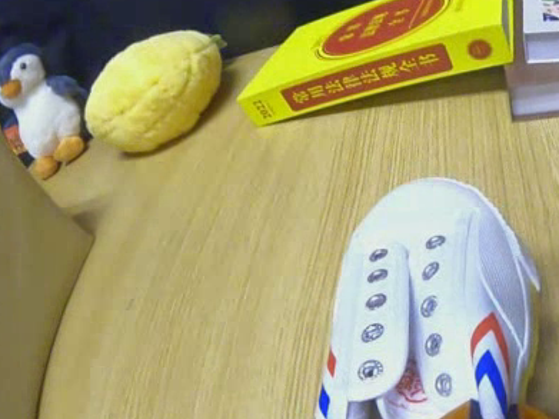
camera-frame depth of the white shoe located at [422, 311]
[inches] 6.6 inches, roughly.
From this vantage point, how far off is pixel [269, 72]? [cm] I'd say 48.4 centimetres.
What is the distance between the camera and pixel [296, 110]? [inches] Estimated at 17.9 inches.
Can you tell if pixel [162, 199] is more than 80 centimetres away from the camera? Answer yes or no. no
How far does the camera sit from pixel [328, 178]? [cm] It's roughly 37.2 centimetres from the lens.
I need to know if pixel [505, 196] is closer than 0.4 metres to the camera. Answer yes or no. yes
